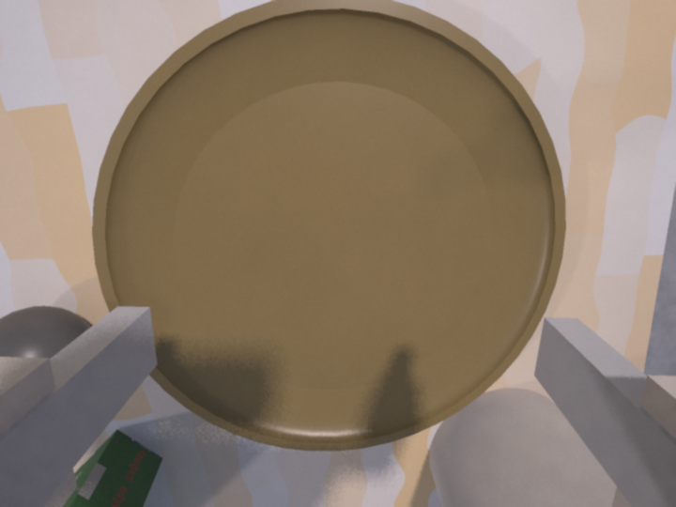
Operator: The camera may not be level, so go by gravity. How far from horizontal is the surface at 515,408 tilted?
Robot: 87 degrees
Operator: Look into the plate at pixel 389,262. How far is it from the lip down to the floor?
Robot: 0.4 inches
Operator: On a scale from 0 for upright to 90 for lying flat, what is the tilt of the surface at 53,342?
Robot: 28 degrees
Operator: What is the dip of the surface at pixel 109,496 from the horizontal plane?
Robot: 90 degrees
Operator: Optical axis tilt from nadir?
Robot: 18 degrees
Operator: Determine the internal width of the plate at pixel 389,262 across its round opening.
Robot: 7.5 inches
